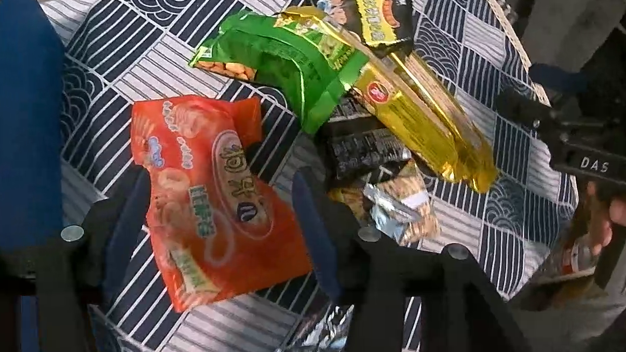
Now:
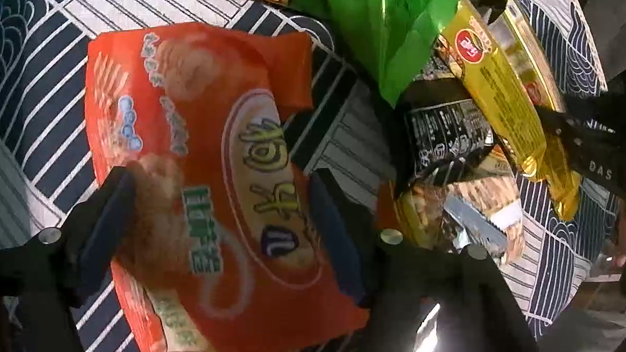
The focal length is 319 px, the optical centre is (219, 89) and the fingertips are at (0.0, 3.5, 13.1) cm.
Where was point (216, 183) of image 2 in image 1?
[209, 182]
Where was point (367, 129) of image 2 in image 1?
[310, 154]
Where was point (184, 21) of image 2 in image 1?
[188, 93]
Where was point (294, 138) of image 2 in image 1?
[252, 155]
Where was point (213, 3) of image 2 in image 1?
[207, 82]
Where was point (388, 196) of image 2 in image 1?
[321, 193]
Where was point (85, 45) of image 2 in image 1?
[130, 109]
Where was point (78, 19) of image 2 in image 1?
[124, 93]
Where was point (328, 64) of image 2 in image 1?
[283, 115]
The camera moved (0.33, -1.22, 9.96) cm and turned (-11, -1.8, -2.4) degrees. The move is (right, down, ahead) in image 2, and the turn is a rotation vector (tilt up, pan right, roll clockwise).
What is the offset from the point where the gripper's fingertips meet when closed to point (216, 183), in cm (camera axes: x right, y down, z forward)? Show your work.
In image 1: (209, 182)
Lens distortion: small
Without the rotation = (209, 182) rotated by (11, 1.8, 2.4) degrees = (217, 118)
Disparity in y = 118 - 183 = -65 px
Pixels from centre = 118 - 89 = 29 px
Depth = (focal length * move down - pixels from centre * move ahead) / disparity = (319 * (-1.22) - 29 * 9.96) / (-65) = (-389.18 - 288.84) / (-65) = -678.02 / (-65) = 10.4 cm
Right of the camera = (x - centre x) * depth / focal length = (216 - 219) * 10.4 / 319 = -0.1 cm
Down from the camera = (y - centre y) * depth / focal length = (183 - 89) * 10.4 / 319 = 3.1 cm
From the fingertips = (right, down, depth) - fingertips = (-0.1, 3.1, 10.4) - (0.0, 3.5, 13.1) = (-0.1, -0.4, -2.7) cm
Between the fingers? yes
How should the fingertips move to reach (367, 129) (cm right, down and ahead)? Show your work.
In image 1: (310, 154)
Lens distortion: too large to triangulate
Depth by eye ~ 15.6 cm
Right of the camera ~ 7.9 cm
Down from the camera ~ 2.1 cm
From the fingertips = (right, down, depth) - fingertips = (7.9, 2.1, 15.6) - (0.0, 3.5, 13.1) = (7.9, -1.4, 2.5) cm
Between the fingers? no
